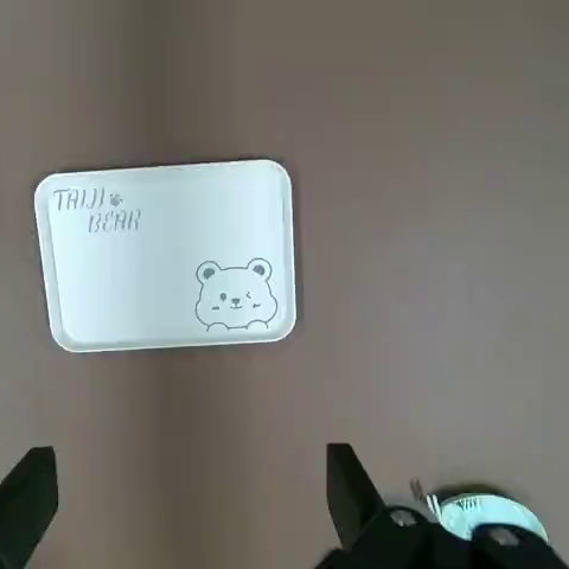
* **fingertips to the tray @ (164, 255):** 42.3cm
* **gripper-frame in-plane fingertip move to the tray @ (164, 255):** left: 6.3cm, up: 4.5cm
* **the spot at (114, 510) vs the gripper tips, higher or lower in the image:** lower
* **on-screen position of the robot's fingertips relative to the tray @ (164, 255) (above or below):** below
